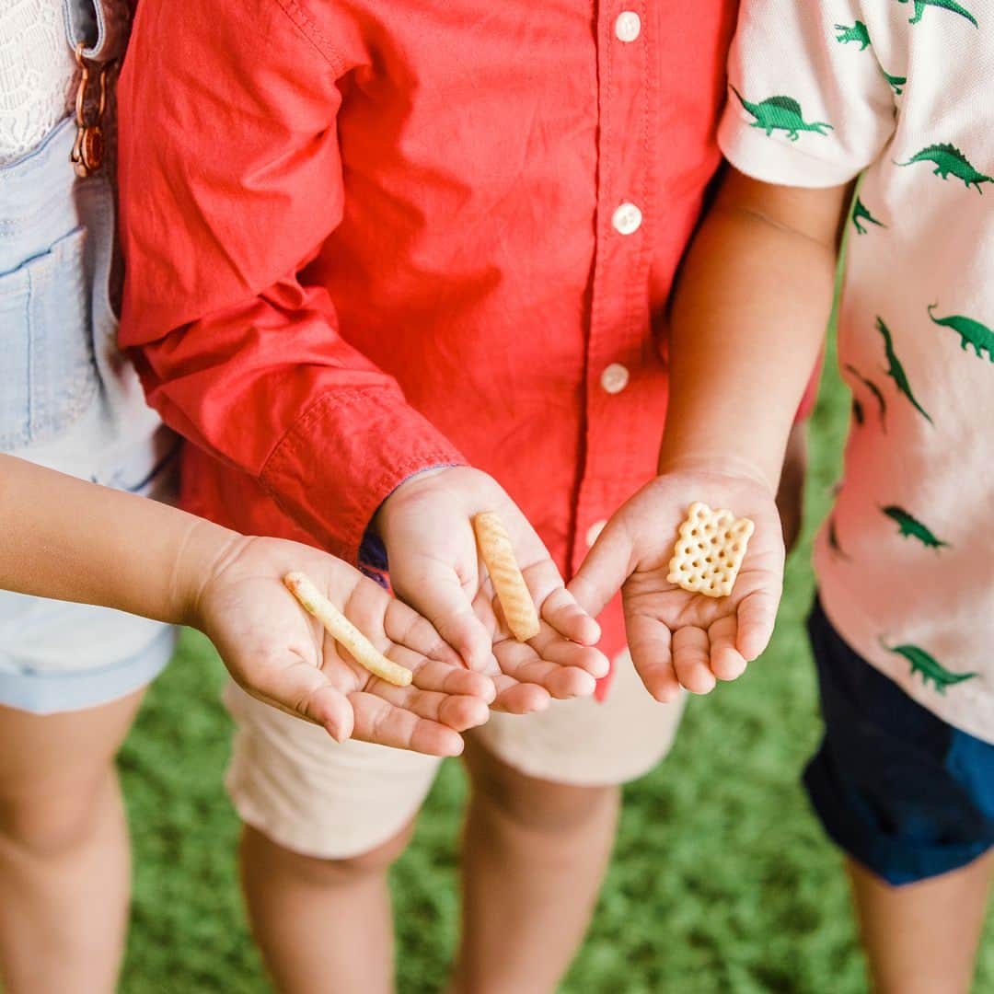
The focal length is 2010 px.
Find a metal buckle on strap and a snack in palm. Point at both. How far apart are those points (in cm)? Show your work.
Metal buckle on strap: pixel (89, 113), depth ≈ 83.7 cm
Snack in palm: pixel (506, 575), depth ≈ 79.5 cm
Offset across the image ≈ 25.7 cm
Depth offset = 83.7 - 79.5 = 4.2 cm
Straight-line distance = sqrt(offset across the image^2 + depth offset^2) = sqrt(25.7^2 + 4.2^2) = 26.0 cm
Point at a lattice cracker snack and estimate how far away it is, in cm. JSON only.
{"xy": [710, 550], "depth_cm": 79.8}
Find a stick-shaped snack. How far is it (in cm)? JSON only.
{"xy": [345, 631], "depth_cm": 78.1}
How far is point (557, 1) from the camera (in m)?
0.789
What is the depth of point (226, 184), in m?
0.792
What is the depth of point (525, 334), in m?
0.864
